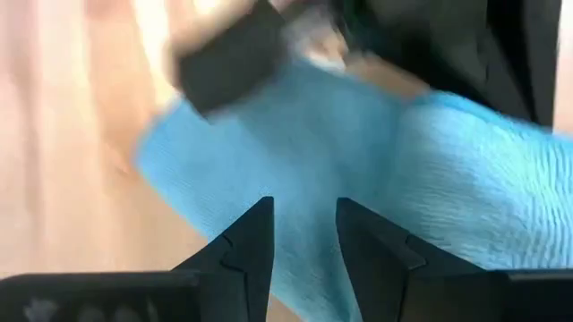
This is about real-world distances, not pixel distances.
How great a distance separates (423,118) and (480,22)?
3.2 cm

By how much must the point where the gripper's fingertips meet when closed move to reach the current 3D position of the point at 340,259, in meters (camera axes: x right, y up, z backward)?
(0.012, -0.022, -0.007)

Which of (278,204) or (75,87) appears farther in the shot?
(75,87)

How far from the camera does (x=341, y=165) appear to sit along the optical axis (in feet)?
0.41

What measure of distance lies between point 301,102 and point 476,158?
3.00 inches

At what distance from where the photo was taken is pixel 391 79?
0.14 metres

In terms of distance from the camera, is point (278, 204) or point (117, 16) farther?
point (117, 16)

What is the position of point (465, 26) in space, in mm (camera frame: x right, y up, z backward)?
(53, 39, -85)

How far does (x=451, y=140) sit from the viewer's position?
9.3 centimetres

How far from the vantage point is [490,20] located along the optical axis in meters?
0.10

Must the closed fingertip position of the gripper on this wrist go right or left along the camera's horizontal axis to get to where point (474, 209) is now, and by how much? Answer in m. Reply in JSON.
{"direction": "right", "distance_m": 0.046}

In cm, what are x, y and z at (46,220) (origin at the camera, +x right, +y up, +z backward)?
(-13.8, -3.5, -16.6)

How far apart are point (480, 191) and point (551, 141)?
1.21 inches

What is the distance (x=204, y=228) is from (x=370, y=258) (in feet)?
0.28

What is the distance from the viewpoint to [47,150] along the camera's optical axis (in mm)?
184

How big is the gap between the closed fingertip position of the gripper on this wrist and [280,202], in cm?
2.3

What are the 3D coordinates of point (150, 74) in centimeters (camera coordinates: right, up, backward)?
(-8.6, 5.5, -18.6)

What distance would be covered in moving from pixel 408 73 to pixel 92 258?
0.581ft

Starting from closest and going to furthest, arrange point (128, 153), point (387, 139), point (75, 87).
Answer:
point (387, 139)
point (128, 153)
point (75, 87)

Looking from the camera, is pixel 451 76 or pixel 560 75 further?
pixel 560 75

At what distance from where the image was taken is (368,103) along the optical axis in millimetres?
127

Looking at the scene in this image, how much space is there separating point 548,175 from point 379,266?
63mm

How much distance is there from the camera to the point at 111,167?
0.551 feet

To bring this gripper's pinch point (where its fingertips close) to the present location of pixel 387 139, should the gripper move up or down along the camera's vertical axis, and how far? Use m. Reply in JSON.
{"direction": "up", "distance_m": 0.027}

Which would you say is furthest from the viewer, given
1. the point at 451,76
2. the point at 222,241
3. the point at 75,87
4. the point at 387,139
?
the point at 75,87

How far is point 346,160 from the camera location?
125 mm

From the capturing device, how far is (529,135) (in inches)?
3.75
